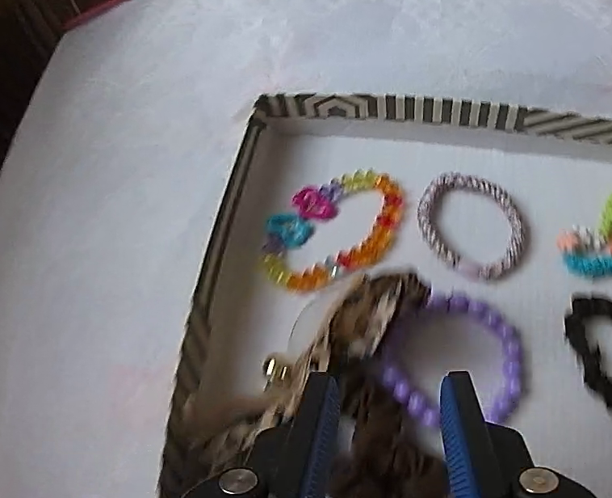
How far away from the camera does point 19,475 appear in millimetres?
230

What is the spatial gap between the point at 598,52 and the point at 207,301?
0.27 meters

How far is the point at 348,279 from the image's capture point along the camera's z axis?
0.25 m

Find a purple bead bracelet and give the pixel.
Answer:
(513, 355)

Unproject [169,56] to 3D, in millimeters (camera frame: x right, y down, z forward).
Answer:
(-99, -133, 323)

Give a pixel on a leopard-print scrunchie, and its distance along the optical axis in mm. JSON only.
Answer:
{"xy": [382, 315], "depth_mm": 188}

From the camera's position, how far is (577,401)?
19.9cm

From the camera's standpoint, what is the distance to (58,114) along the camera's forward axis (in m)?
0.34

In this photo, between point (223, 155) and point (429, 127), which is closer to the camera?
point (429, 127)

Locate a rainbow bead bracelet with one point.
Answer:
(375, 247)

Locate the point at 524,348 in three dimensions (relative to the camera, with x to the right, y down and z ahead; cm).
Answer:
(10.2, 4.7, 21.6)

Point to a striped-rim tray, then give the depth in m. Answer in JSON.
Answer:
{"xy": [513, 116], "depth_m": 0.243}

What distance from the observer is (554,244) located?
236mm

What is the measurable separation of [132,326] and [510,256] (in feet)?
0.67

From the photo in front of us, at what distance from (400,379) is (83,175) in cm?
24.2

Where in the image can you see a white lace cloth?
(471, 24)

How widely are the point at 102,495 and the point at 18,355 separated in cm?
10.2

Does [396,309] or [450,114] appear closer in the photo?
[396,309]

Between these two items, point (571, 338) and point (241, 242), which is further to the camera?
point (241, 242)

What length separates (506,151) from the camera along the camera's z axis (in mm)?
265

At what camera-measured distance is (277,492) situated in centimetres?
7.7

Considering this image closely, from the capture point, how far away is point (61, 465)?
0.23 metres

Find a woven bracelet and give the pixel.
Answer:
[471,272]
